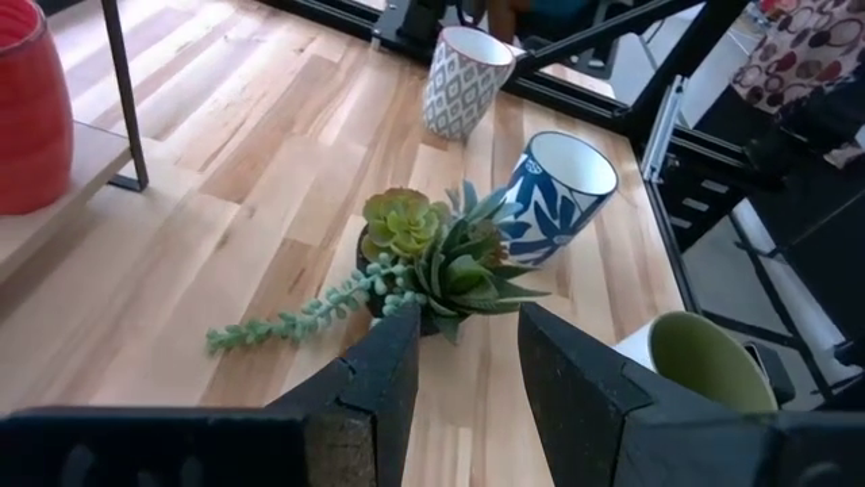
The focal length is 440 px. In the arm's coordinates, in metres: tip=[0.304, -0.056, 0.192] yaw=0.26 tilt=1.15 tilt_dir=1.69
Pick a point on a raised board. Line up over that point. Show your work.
Raised board: pixel (92, 161)
Going straight down, the gripper lands: below the image
Gap right in the image ≈ -0.211 m
Gap up in the image ≈ 0.186 m
Image right, in the arm's axes = (cos(yaw), sin(yaw)) = (cos(0.26), sin(0.26)) = (0.966, 0.257)
Image up, in the arm's axes = (-sin(yaw), cos(yaw)) = (-0.257, 0.966)
Move = gap right × image right + gap up × image up = -0.211 × (0.966, 0.257) + 0.186 × (-0.257, 0.966) = (-0.252, 0.125) m
New position = tip + move = (0.304, -0.056) + (-0.252, 0.125) = (0.052, 0.069) m
Length of the move = √((-0.252)² + 0.125²) = 0.281 m
Lined up to begin with (within 0.02 m)? 0.281 ≥ 0.02, so no
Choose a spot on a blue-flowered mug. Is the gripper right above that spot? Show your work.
Blue-flowered mug: pixel (554, 196)
Going straight down, the gripper lands: below the image
Gap right in the image ≈ 0.122 m
Gap up in the image ≈ 0.216 m
Image right, in the arm's axes = (cos(yaw), sin(yaw)) = (cos(0.26), sin(0.26)) = (0.966, 0.257)
Image up, in the arm's axes = (-sin(yaw), cos(yaw)) = (-0.257, 0.966)
Move = gap right × image right + gap up × image up = 0.122 × (0.966, 0.257) + 0.216 × (-0.257, 0.966) = (0.062, 0.240) m
New position = tip + move = (0.304, -0.056) + (0.062, 0.240) = (0.366, 0.184) m
Length of the move = √(0.062² + 0.240²) = 0.248 m
Lined up (within 0.02 m)? 0.248 ≥ 0.02, so no
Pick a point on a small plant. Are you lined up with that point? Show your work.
Small plant: pixel (433, 264)
Going straight down, the gripper lands: below the image
Gap right in the image ≈ 0.020 m
Gap up in the image ≈ 0.117 m
Image right, in the arm's axes = (cos(yaw), sin(yaw)) = (cos(0.26), sin(0.26)) = (0.966, 0.257)
Image up, in the arm's axes = (-sin(yaw), cos(yaw)) = (-0.257, 0.966)
Move = gap right × image right + gap up × image up = 0.020 × (0.966, 0.257) + 0.117 × (-0.257, 0.966) = (-0.011, 0.118) m
New position = tip + move = (0.304, -0.056) + (-0.011, 0.118) = (0.293, 0.062) m
Length of the move = √((-0.011)² + 0.118²) = 0.119 m
Lined up (within 0.02 m)? 0.119 ≥ 0.02, so no
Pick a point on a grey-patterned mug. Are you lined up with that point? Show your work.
Grey-patterned mug: pixel (461, 83)
Going straight down, the gripper lands: below the image
Gap right in the image ≈ 0.052 m
Gap up in the image ≈ 0.396 m
Image right, in the arm's axes = (cos(yaw), sin(yaw)) = (cos(0.26), sin(0.26)) = (0.966, 0.257)
Image up, in the arm's axes = (-sin(yaw), cos(yaw)) = (-0.257, 0.966)
Move = gap right × image right + gap up × image up = 0.052 × (0.966, 0.257) + 0.396 × (-0.257, 0.966) = (-0.052, 0.396) m
New position = tip + move = (0.304, -0.056) + (-0.052, 0.396) = (0.252, 0.340) m
Length of the move = √((-0.052)² + 0.396²) = 0.399 m
Lined up (within 0.02 m)? 0.399 ≥ 0.02, so no
